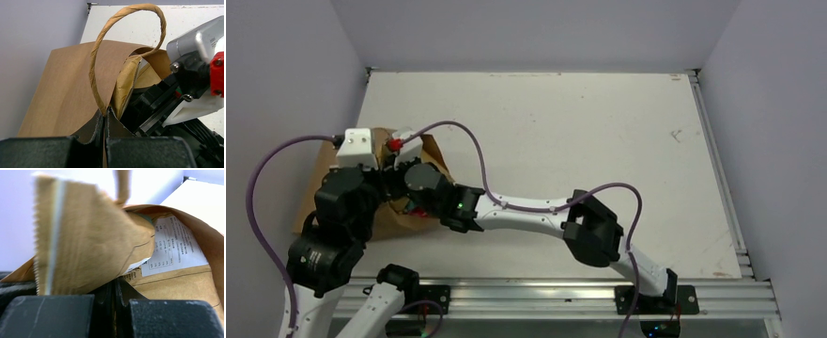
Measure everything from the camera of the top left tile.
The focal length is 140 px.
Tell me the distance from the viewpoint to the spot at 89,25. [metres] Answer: ~0.610 metres
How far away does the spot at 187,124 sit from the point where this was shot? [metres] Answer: ~0.127 metres
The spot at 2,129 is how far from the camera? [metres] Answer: ~0.314 metres
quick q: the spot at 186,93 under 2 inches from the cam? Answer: no
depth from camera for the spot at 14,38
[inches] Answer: ~12.7 inches
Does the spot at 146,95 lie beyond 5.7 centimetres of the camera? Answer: yes
